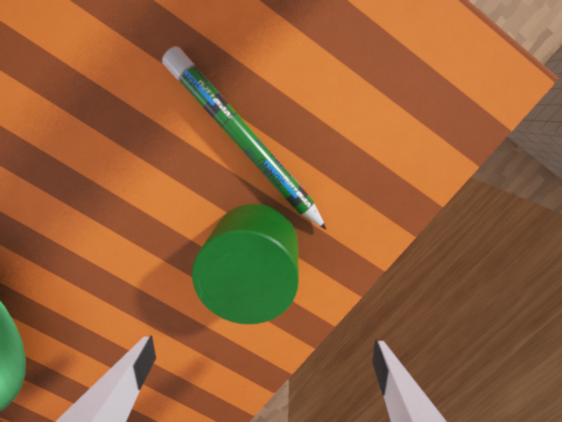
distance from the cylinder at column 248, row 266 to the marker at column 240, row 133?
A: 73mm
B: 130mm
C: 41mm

A

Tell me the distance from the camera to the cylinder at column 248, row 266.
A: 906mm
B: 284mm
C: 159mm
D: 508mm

C

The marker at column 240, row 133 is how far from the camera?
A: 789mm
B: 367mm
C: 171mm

C

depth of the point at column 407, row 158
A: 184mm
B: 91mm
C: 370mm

A

